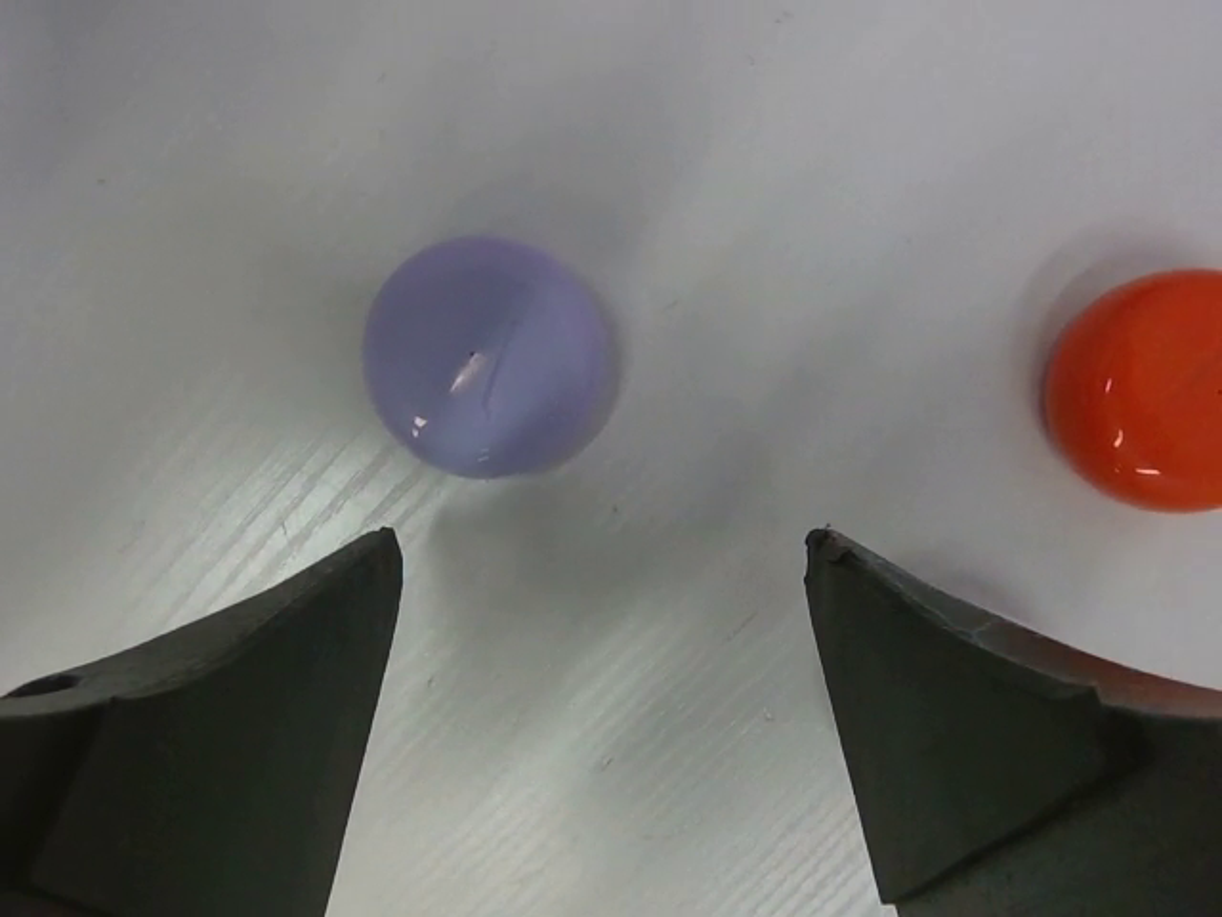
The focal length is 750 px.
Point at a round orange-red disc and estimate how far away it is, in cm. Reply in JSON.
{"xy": [1135, 371], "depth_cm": 14.3}
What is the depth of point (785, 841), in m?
0.170
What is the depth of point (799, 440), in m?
0.163
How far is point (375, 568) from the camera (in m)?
0.133
